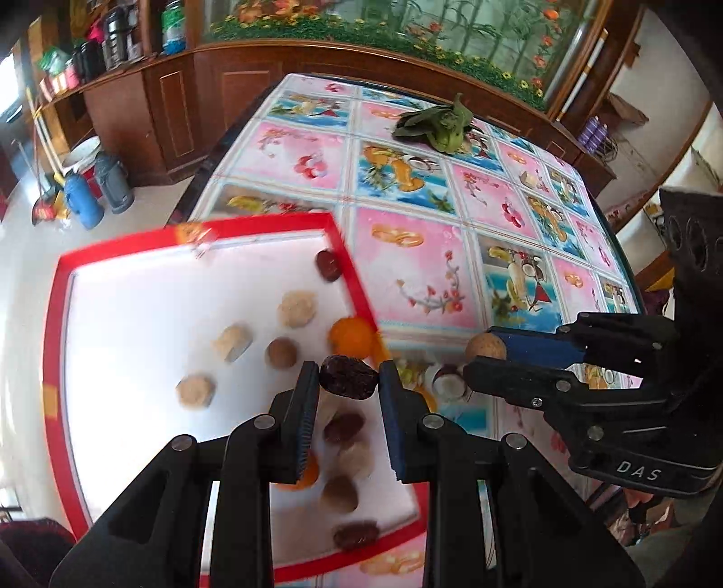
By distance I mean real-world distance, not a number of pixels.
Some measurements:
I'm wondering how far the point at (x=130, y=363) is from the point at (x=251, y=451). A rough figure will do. 16 cm.
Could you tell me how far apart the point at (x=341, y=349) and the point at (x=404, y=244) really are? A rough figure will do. 14 cm.
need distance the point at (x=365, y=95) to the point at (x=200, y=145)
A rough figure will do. 119 cm.
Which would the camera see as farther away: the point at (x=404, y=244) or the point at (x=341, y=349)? The point at (x=404, y=244).
